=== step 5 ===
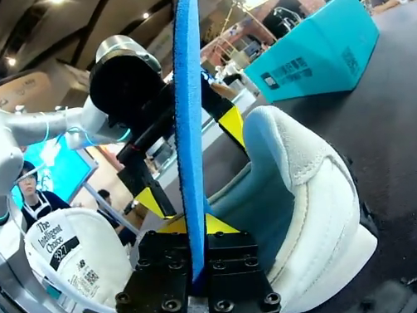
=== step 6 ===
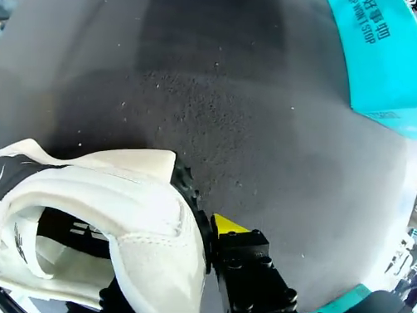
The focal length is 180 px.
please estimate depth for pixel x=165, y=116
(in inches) 5.6
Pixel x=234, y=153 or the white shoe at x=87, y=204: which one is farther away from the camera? pixel x=234, y=153
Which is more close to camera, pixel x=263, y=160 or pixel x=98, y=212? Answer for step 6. pixel x=98, y=212
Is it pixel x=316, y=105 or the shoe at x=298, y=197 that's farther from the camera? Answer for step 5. pixel x=316, y=105
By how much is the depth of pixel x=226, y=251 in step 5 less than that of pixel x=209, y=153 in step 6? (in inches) 3.0
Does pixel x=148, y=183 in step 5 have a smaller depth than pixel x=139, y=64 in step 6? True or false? false
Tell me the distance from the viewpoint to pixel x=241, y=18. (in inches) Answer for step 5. 188.7
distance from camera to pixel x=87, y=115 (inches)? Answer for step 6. 5.2
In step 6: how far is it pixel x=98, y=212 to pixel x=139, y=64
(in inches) 5.2
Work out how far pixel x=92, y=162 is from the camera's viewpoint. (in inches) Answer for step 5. 48.0
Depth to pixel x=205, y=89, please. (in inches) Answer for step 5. 6.1
